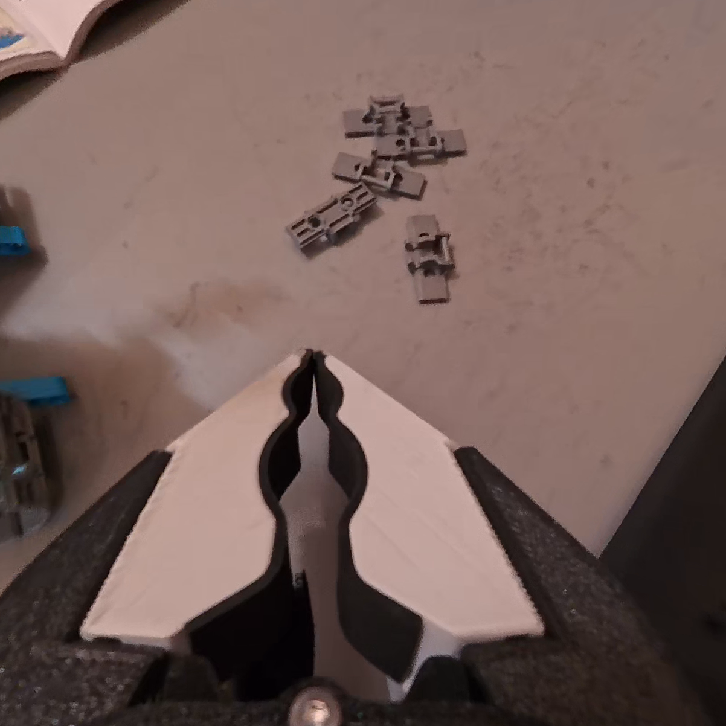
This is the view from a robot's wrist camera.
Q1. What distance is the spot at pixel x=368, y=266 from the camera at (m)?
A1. about 0.199 m

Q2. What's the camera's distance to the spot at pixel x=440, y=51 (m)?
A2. about 0.244 m

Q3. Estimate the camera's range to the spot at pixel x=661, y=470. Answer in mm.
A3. about 172 mm

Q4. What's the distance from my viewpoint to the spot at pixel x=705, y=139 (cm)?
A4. about 23.4 cm

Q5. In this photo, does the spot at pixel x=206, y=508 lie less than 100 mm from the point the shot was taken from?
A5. yes

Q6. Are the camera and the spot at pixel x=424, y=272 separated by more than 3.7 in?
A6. yes

